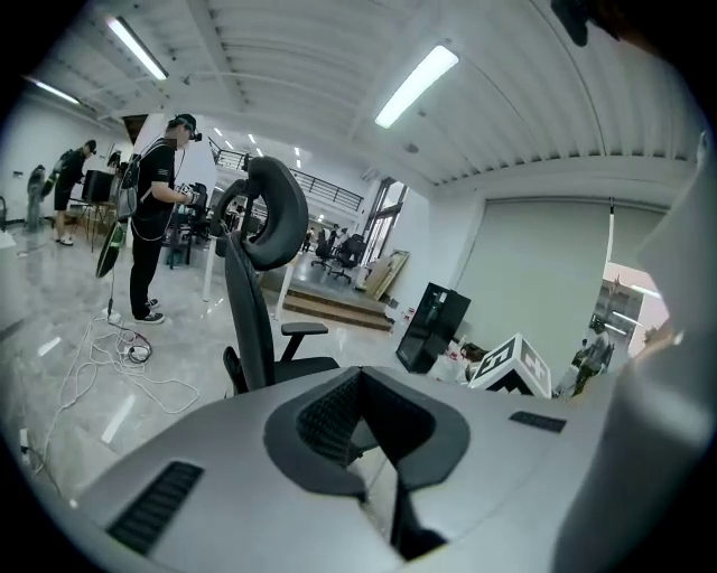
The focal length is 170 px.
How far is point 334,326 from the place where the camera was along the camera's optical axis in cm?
231.5

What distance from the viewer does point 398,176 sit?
2.597 meters

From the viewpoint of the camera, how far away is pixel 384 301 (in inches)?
140.78

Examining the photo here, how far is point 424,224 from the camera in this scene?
3.041m

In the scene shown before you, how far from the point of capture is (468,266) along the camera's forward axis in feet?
7.248

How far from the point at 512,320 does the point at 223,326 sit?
307.7 cm

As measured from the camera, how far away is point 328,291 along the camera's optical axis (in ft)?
9.769

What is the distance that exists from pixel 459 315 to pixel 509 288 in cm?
71.7

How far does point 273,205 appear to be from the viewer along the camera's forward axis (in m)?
0.231

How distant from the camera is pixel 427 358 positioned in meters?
1.833

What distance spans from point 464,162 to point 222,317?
3565mm

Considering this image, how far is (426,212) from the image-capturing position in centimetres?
304.5

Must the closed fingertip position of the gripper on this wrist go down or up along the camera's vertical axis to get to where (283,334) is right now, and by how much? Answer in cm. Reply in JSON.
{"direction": "down", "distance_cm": 16.7}

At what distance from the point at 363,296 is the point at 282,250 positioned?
3248 millimetres

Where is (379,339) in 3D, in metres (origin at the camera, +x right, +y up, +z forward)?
(0.289, -0.784, 2.409)

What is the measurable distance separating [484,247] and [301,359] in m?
2.553

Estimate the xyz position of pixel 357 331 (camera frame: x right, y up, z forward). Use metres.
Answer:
(-0.022, -0.662, 2.409)

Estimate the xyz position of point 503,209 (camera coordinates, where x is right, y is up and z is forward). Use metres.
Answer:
(1.991, 1.063, 1.803)

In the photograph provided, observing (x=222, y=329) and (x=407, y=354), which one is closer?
(x=222, y=329)

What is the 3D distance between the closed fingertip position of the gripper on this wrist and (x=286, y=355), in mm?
829

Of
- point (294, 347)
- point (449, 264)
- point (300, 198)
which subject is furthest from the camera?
point (449, 264)

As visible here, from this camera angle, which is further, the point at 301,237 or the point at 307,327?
the point at 307,327

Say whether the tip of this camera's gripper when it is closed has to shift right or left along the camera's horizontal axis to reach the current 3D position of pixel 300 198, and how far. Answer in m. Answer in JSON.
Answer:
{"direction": "left", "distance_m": 0.093}

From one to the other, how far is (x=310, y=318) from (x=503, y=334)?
2.460m

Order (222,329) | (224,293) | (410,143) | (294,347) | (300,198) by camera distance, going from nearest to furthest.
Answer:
(300,198), (294,347), (222,329), (410,143), (224,293)

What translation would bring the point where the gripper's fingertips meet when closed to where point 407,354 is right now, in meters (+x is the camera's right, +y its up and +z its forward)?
(0.576, -0.779, 1.837)
